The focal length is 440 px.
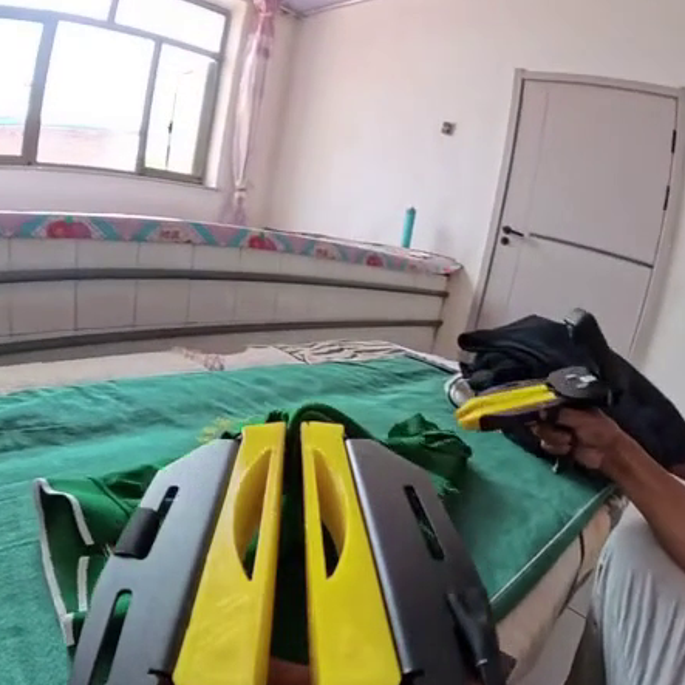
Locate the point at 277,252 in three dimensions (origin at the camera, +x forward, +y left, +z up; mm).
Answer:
(1927, 281, 403)

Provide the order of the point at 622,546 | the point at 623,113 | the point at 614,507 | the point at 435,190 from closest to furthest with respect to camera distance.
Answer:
the point at 622,546
the point at 614,507
the point at 623,113
the point at 435,190

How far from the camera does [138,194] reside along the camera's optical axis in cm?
327.6

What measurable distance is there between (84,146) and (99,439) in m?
3.311

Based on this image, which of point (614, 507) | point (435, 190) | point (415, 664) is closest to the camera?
point (415, 664)

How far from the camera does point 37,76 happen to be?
8.200 ft

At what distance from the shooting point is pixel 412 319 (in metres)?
2.912

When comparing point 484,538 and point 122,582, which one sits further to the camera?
point 484,538

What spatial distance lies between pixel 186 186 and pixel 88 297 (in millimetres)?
2546

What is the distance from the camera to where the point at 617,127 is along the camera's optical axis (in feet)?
7.725

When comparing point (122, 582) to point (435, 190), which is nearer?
point (122, 582)

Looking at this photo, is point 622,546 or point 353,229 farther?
point 353,229

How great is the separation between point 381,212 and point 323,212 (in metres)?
0.557

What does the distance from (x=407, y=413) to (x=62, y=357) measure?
3.896ft

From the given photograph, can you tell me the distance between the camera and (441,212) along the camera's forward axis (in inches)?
123.50

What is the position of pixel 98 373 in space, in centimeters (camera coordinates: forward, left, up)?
(89.1, 55.1, -5.3)

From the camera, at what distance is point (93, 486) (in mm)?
446

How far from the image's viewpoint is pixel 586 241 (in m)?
2.562

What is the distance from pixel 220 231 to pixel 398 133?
2203 mm

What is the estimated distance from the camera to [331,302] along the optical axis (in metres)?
2.282

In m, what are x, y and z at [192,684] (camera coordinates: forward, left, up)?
(0.050, 0.022, -0.051)

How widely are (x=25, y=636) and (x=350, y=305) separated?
2.218 metres

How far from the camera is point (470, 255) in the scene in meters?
3.024
